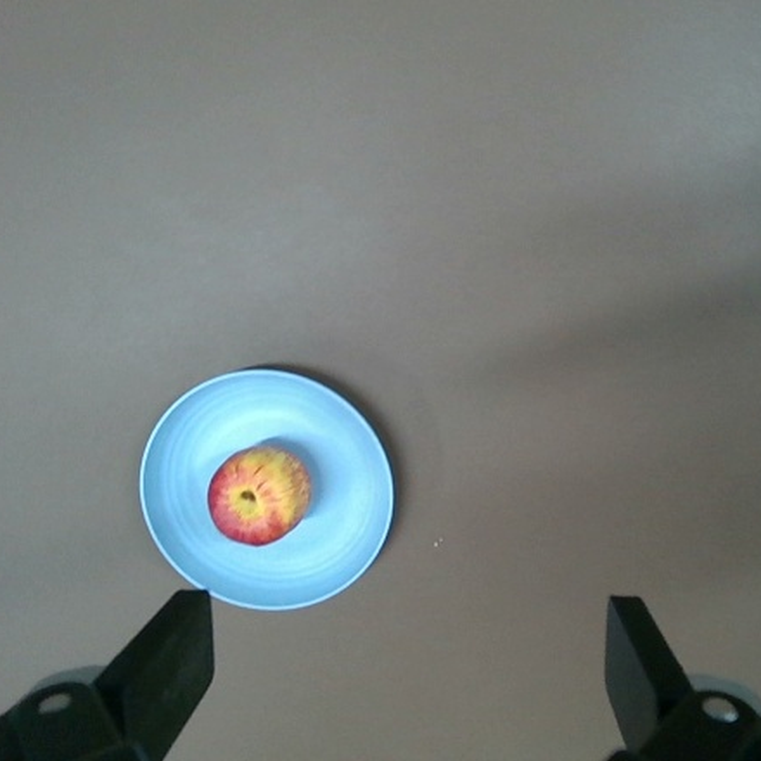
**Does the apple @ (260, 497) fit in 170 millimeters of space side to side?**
Yes

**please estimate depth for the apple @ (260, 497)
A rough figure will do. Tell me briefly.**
485 millimeters, roughly.

